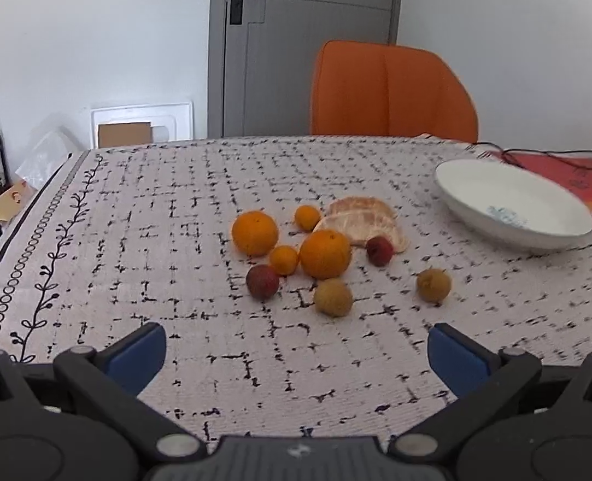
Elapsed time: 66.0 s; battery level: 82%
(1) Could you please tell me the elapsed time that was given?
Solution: 66.0 s
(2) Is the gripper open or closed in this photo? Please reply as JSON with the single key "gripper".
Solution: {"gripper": "open"}
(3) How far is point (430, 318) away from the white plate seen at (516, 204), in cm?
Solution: 27.7 centimetres
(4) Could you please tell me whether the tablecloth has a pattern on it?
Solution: Yes, it does.
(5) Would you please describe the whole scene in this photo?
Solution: Several small round fruits, some orange, some dark red and some tan, sit on a table with a patterned pale cloth, near what looks like a peeled citrus fruit. A white dish is on the right, and an orange chair and a grey door or cabinet stand behind the table. Two dark gripper fingers with blue pads reach in from the bottom corners.
